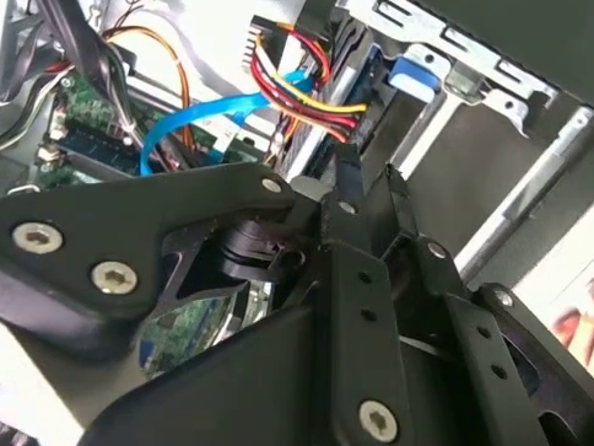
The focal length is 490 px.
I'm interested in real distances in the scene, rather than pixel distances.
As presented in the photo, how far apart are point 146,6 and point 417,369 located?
30.2 centimetres

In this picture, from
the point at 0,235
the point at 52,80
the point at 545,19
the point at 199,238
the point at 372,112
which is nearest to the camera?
the point at 0,235

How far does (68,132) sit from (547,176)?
29.8 cm

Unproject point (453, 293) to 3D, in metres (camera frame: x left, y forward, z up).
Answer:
(-0.036, 0.110, -0.016)

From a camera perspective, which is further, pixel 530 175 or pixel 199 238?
pixel 530 175

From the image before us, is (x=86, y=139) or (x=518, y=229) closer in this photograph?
(x=518, y=229)

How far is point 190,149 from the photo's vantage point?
29.8 centimetres

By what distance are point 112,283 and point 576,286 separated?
0.450 metres

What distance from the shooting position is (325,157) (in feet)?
0.659

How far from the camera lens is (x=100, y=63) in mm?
248

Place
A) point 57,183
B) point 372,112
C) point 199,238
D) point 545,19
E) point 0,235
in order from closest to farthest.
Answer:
point 0,235, point 199,238, point 545,19, point 372,112, point 57,183

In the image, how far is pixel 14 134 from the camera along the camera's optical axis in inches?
13.71

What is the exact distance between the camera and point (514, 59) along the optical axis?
0.497 ft

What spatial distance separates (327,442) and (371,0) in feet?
0.436

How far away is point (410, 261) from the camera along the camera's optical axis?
119mm

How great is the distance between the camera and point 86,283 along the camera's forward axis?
2.66 inches

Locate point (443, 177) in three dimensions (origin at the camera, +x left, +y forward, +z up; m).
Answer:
(-0.092, 0.300, 0.028)

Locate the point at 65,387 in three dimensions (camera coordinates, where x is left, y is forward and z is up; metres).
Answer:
(0.030, 0.065, -0.021)

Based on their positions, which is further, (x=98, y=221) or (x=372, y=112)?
(x=372, y=112)

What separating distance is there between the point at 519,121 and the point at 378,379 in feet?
0.473

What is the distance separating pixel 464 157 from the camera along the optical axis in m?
0.281

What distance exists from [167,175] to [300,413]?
52 mm

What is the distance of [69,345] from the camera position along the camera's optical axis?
0.068m
